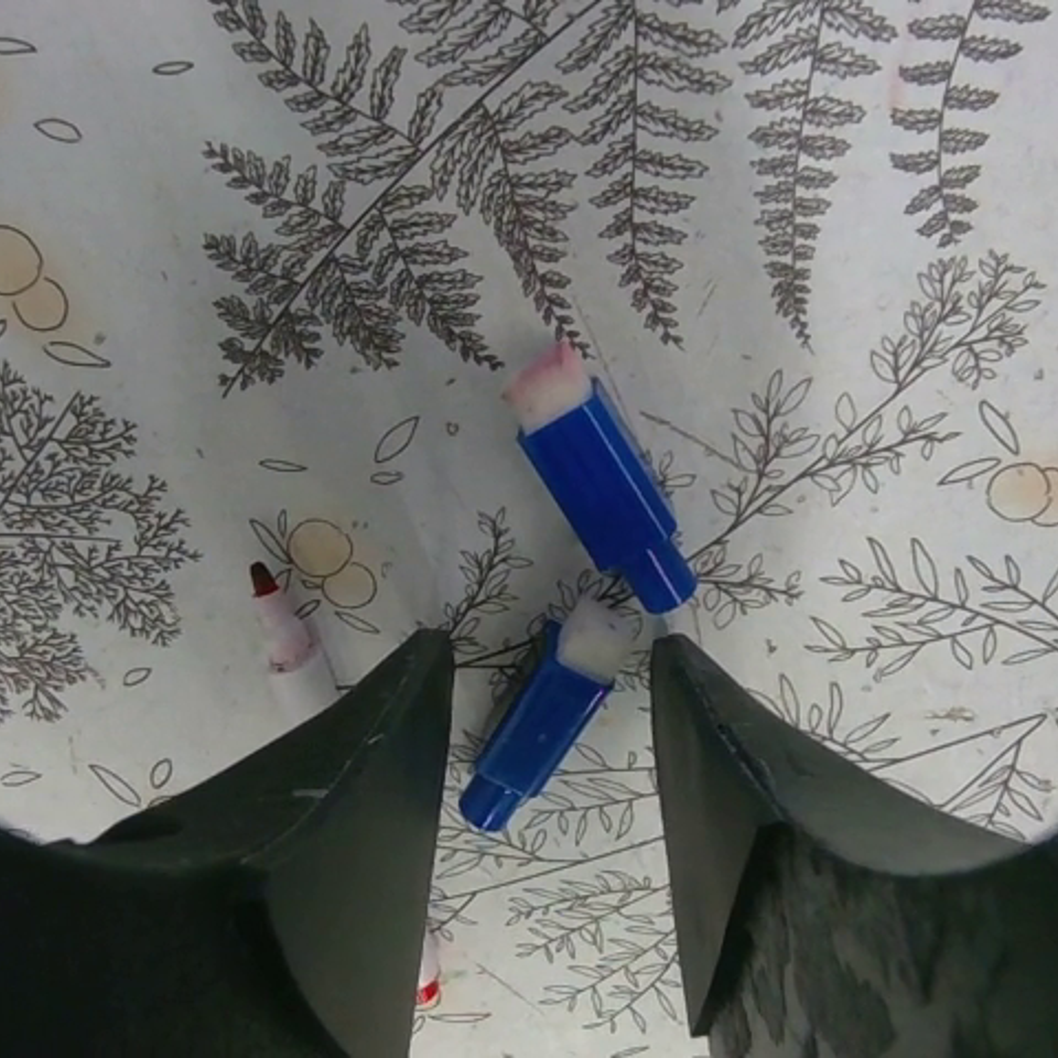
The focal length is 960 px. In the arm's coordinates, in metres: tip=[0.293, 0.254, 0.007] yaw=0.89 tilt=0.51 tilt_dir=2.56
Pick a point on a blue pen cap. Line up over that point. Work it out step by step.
Blue pen cap: at (583, 450)
Where the gripper would land: (550, 657)
Gap right in the picture ≈ 0.006 m
Gap up in the picture ≈ 0.036 m
Picture right, in the arm's axes = (cos(yaw), sin(yaw)) = (cos(0.89), sin(0.89)) = (0.629, 0.777)
Picture up, in the arm's axes = (-sin(yaw), cos(yaw)) = (-0.777, 0.629)
Move = gap right × picture right + gap up × picture up = 0.006 × (0.629, 0.777) + 0.036 × (-0.777, 0.629) = (-0.024, 0.027) m
Target = tip + move = (0.293, 0.254) + (-0.024, 0.027) = (0.269, 0.281) m
Distance to move = √((-0.024)² + 0.027²) = 0.036 m
Lined up before the move (within 0.02 m)? 0.036 ≥ 0.02, so no
